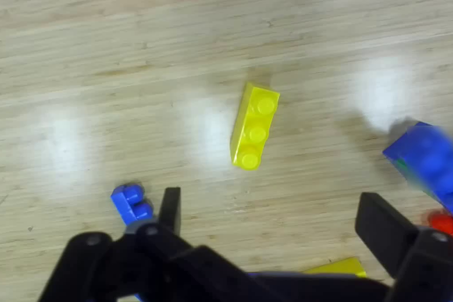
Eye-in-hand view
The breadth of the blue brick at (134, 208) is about four centimetres.
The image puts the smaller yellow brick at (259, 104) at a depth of thirty-five centimetres.
